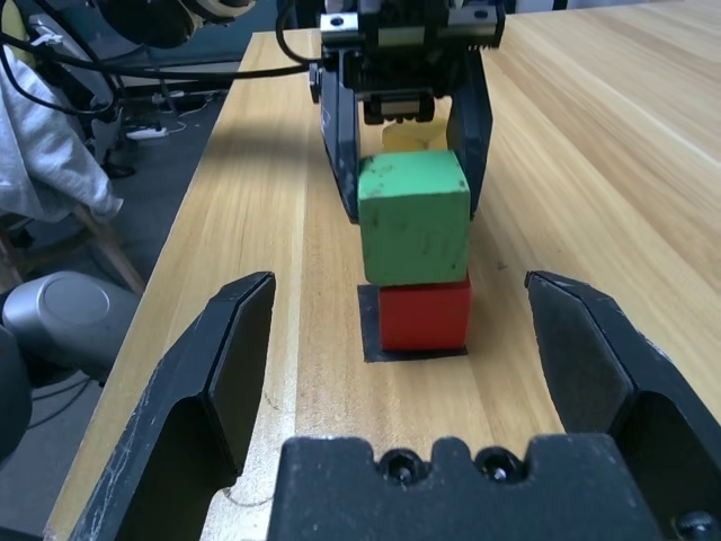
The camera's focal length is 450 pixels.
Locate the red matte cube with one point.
(424, 317)
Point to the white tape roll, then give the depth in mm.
can't see any white tape roll
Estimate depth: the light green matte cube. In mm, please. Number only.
162
